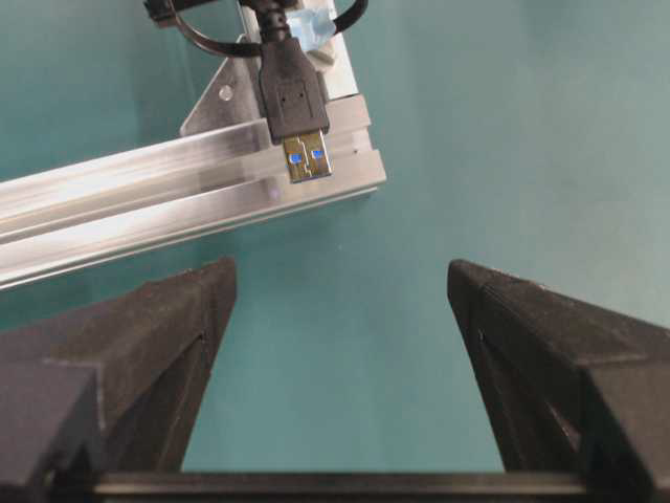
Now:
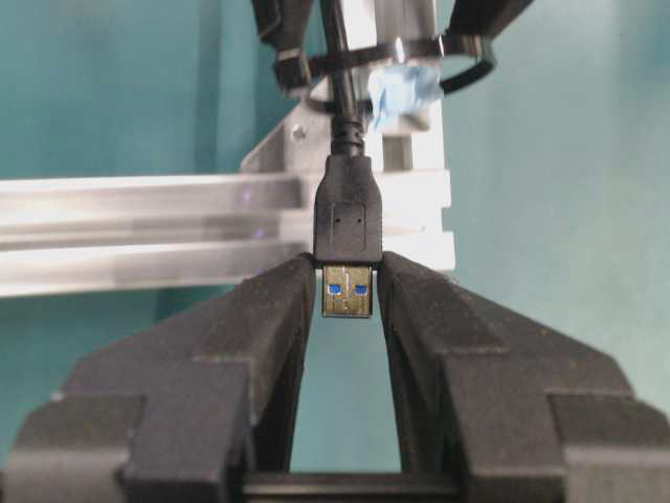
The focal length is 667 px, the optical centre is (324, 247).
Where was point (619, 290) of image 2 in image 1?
[561, 173]
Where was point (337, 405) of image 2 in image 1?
[321, 325]
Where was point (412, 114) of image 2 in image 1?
[317, 51]
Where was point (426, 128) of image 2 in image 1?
[333, 61]
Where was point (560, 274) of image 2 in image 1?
[502, 169]
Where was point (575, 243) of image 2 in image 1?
[510, 139]
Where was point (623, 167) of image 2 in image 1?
[541, 61]
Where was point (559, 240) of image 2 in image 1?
[494, 140]
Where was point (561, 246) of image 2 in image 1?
[497, 145]
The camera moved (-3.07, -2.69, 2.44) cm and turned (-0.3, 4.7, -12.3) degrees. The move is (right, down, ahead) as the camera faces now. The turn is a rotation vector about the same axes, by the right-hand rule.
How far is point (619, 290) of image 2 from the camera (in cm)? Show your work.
Same point in image 1: (561, 173)
Lens distortion: small
Without the rotation = (561, 173) rotated by (0.3, -4.7, 12.3) degrees = (512, 217)
Shift in x = 512 - 619 = -107 px
Pixels from centre = 512 - 324 = 188 px
Depth = (focal length × move right - pixels from centre × move ahead) / shift = (667 × (-3.07) - 188 × 2.44) / (-107) = (-2047.69 - 458.72) / (-107) = -2506.41 / (-107) = 23.4 cm
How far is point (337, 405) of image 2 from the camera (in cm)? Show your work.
Same point in image 1: (321, 325)
Lens distortion: small
Without the rotation = (321, 325) rotated by (0.3, -4.7, 12.3) degrees = (250, 314)
Shift in y = 314 - 405 = -91 px
Pixels from centre = 314 - 247 = 67 px
Depth = (focal length × move down - pixels from centre × move ahead) / shift = (667 × (-2.69) - 67 × 2.44) / (-91) = (-1794.23 - 163.48) / (-91) = -1957.71 / (-91) = 21.5 cm
